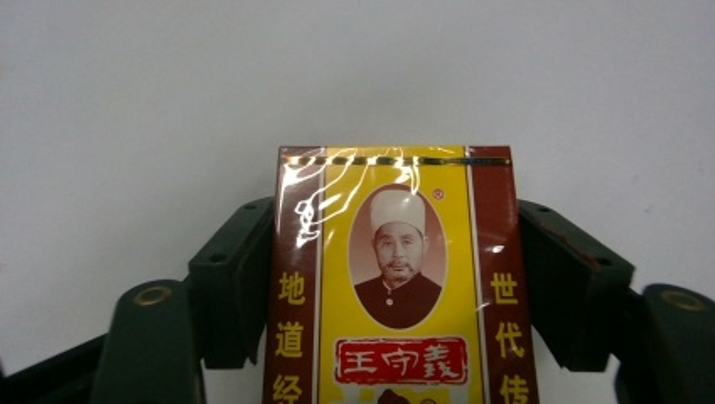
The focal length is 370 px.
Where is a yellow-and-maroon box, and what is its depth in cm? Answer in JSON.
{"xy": [398, 327], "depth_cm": 7.9}
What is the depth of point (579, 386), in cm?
9.7
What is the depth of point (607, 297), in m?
0.064
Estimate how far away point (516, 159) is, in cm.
11.5
